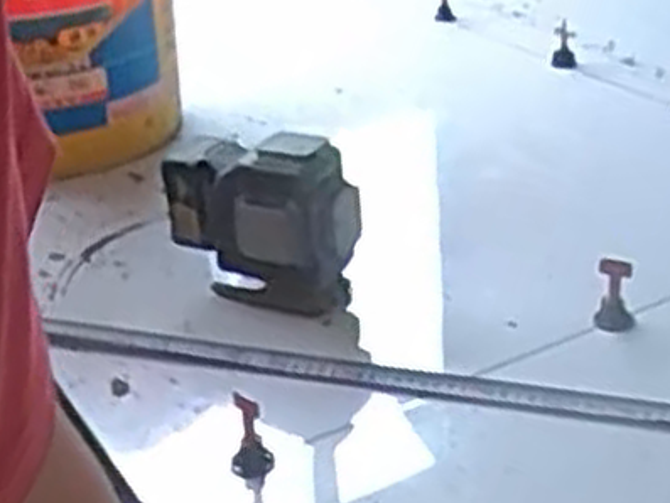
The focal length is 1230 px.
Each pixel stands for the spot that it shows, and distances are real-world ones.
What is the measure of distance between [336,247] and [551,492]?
0.928ft

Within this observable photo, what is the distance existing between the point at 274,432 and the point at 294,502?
0.050m

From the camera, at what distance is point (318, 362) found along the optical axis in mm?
945

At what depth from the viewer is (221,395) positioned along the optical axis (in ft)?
3.035

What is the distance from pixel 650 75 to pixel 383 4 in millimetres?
558

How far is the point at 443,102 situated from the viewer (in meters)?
1.711

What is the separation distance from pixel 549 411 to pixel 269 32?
125.2 centimetres

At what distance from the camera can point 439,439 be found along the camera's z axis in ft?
2.753

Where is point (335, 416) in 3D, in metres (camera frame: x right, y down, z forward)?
(0.000, 0.116, 0.874)

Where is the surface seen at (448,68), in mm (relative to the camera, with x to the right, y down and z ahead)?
(156, -253, 1701)

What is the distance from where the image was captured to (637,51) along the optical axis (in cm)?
153.1

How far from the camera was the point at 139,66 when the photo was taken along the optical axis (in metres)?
1.311

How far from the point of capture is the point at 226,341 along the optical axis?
3.235 feet

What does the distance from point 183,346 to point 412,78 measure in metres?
0.854

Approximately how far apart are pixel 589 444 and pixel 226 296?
36.2 centimetres

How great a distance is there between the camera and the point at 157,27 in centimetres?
134.2

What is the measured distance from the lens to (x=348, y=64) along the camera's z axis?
1.796 meters

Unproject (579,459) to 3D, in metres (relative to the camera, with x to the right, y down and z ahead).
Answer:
(0.163, 0.138, 0.817)
